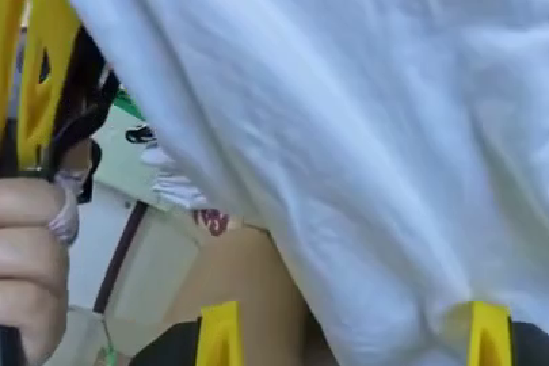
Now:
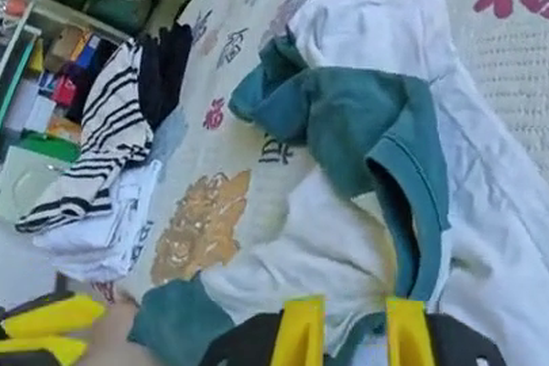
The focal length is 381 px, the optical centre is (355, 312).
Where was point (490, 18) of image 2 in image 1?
out of view
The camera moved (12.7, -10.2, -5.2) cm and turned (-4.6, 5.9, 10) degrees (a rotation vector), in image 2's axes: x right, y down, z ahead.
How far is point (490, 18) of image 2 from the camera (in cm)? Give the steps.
In image 1: out of view, so can't triangulate
Estimated depth ≈ 21.8 cm
